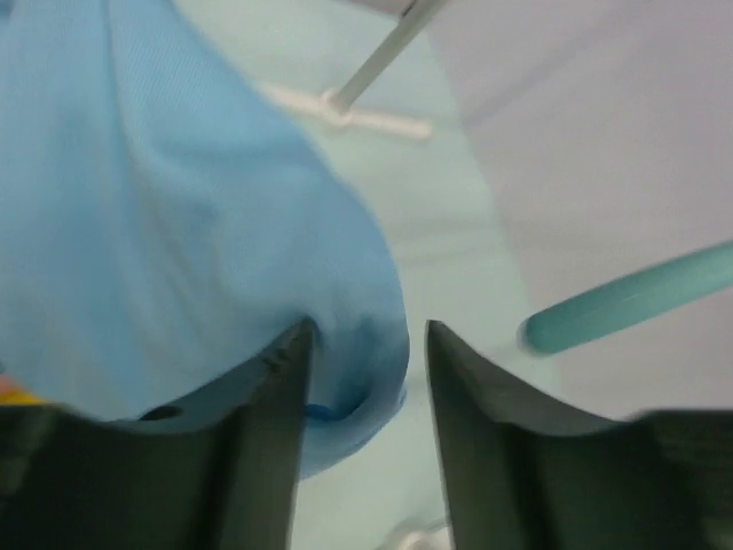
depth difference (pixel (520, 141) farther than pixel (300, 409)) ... 64cm.
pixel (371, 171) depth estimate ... 68cm.
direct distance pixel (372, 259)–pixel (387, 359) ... 4cm.
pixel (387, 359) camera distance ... 15cm.
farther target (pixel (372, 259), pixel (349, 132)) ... Pixel (349, 132).
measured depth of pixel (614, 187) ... 66cm.
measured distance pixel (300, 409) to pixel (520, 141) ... 75cm.
